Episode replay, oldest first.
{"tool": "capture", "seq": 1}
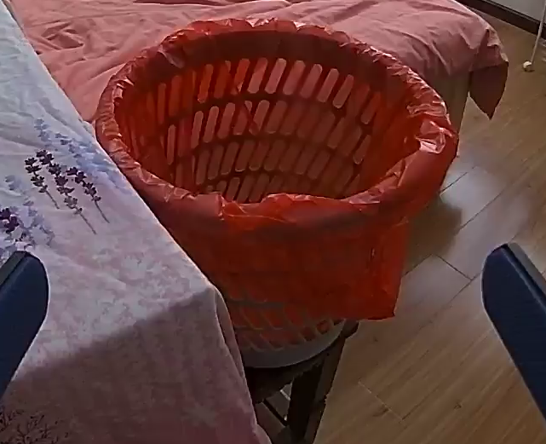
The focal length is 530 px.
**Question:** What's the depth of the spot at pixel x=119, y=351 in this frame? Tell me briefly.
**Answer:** Close to 0.241 m.

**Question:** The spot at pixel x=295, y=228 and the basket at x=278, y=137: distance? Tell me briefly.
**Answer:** Roughly 0.280 m.

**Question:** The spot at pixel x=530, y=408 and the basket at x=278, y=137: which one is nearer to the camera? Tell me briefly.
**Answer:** the basket at x=278, y=137

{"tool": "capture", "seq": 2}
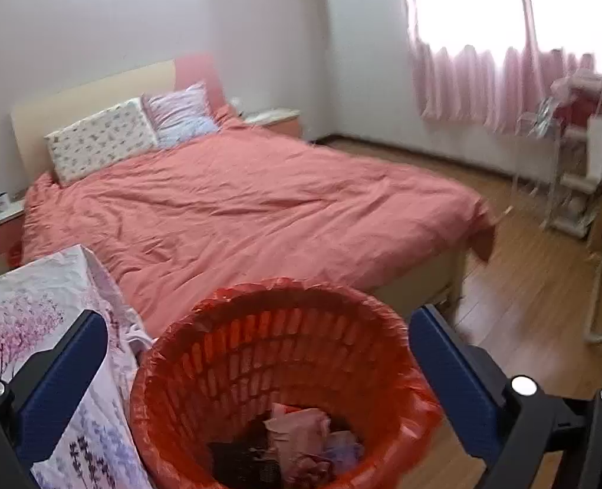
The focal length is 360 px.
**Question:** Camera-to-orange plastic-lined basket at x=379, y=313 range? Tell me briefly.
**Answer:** 0.365 m from the camera.

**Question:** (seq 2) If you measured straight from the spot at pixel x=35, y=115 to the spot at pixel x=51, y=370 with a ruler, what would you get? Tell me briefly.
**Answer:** Estimated: 2.412 m.

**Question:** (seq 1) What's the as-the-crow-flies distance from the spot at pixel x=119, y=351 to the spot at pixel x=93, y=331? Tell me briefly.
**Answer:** I'd say 0.016 m.

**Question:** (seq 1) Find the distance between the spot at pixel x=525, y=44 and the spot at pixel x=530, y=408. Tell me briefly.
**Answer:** That's roughly 1.809 m.

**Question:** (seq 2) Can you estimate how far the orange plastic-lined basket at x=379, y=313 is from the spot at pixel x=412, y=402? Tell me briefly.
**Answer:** Around 0.116 m.

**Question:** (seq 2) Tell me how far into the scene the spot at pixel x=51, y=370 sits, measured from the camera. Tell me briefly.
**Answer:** Depth: 0.072 m.

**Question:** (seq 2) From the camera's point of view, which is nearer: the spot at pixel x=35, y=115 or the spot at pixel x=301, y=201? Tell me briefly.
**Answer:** Looks like the spot at pixel x=301, y=201.

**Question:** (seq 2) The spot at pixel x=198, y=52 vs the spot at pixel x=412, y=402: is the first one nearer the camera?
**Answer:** no

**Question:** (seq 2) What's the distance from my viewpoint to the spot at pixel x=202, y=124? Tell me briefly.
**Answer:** Estimated at 2.213 m.

